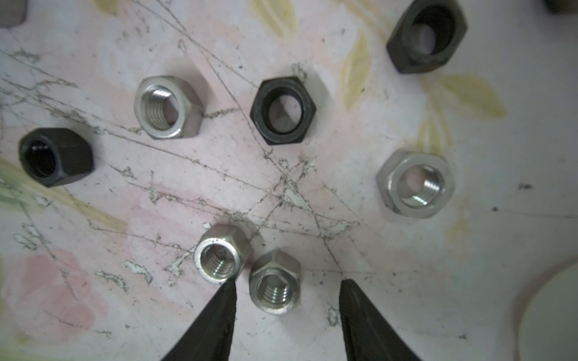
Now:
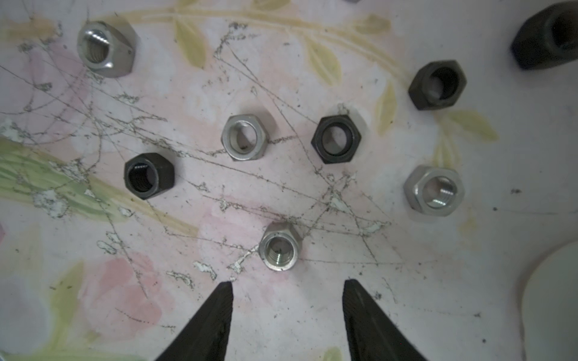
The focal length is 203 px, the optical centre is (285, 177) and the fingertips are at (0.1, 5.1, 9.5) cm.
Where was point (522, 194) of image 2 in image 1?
[533, 190]
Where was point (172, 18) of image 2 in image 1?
out of view
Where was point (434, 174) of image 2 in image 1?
[414, 162]
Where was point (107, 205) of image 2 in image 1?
[19, 192]
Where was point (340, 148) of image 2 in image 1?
[294, 124]
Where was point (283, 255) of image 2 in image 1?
[225, 264]
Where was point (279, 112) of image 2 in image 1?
[215, 76]
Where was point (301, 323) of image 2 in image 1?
[251, 336]
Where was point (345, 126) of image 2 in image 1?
[294, 93]
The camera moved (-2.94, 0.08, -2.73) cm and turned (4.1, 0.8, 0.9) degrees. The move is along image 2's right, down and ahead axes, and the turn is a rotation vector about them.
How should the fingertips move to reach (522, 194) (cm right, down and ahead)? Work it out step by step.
In image 1: (533, 190)
Lens distortion: small
Without the rotation = (533, 190) rotated by (-4.1, -0.8, -0.9) degrees = (528, 200)
Disparity in x = 528 - 522 = 6 px, too small to triangulate
Depth by eye: about 11.2 cm
Right of the camera = (x - centre x) * depth / focal length = (522 - 285) * 11.2 / 203 = 13.1 cm
Down from the camera = (y - centre y) * depth / focal length = (194 - 177) * 11.2 / 203 = 0.9 cm
From the fingertips = (right, down, depth) - fingertips = (13.1, 0.9, 11.2) - (0.1, 5.1, 9.5) = (13.0, -4.2, 1.7) cm
Is that point where the fingertips would close? no
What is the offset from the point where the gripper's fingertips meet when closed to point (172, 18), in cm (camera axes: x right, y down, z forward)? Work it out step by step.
In image 1: out of view, so can't triangulate
Depth by eye: about 12.0 cm
Right of the camera: about -6.7 cm
Down from the camera: about -8.8 cm
From the fingertips = (right, down, depth) - fingertips = (-6.7, -8.8, 12.0) - (0.1, 5.1, 9.5) = (-6.8, -13.9, 2.5) cm
Is that point where the fingertips would close? no
